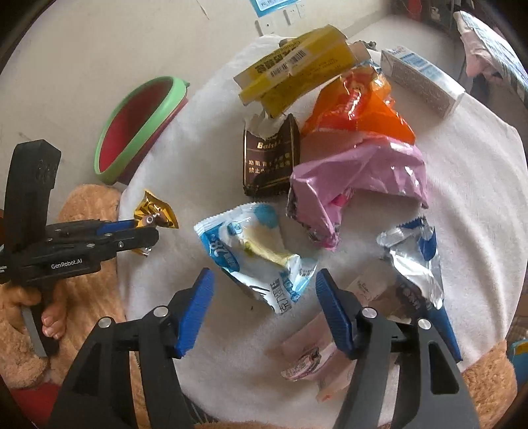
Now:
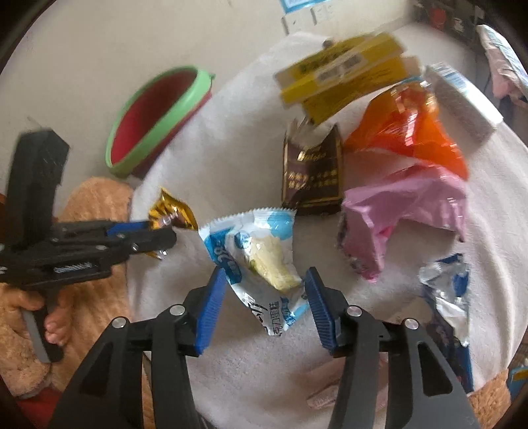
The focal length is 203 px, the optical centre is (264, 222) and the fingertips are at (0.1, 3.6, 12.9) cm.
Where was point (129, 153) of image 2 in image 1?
[115, 161]
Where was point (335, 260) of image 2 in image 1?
[300, 234]
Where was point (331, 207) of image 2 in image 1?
[286, 185]
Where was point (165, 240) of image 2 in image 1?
[148, 238]
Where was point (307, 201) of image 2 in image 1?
[266, 183]
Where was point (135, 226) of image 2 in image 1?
[122, 225]
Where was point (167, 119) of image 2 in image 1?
[147, 127]
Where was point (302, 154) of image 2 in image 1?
[261, 144]
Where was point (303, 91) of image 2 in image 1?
[258, 88]
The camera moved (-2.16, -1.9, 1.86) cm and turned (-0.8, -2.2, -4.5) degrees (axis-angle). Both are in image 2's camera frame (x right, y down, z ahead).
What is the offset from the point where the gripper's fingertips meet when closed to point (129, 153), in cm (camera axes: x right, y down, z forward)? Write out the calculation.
In image 1: (115, 161)
Lens distortion: too large to triangulate
Estimated depth ≈ 21.8 cm
Right of the camera ≈ -18.4 cm
Down from the camera ≈ -9.3 cm
Offset = (right, down, depth) - fingertips = (-18.4, -9.3, 21.8) - (0.1, 3.6, 12.9) = (-18.5, -12.9, 8.9) cm
Would the fingertips close on that exact spot? no
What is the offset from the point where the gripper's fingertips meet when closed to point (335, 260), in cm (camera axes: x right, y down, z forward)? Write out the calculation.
In image 1: (300, 234)
Lens distortion: too large to triangulate
Estimated depth ≈ 14.6 cm
Right of the camera ≈ 5.4 cm
Down from the camera ≈ 2.9 cm
Offset = (right, down, depth) - fingertips = (5.4, 2.9, 14.6) - (0.1, 3.6, 12.9) = (5.3, -0.7, 1.7) cm
Would the fingertips close on that exact spot? no
